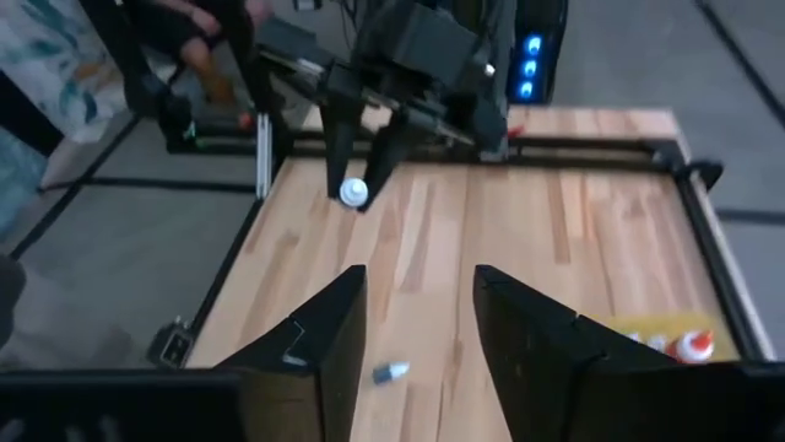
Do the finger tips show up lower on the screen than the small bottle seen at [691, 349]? no
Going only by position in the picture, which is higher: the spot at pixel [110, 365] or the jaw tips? the jaw tips
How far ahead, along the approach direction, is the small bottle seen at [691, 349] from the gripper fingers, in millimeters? 246
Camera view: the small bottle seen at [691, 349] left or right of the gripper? right
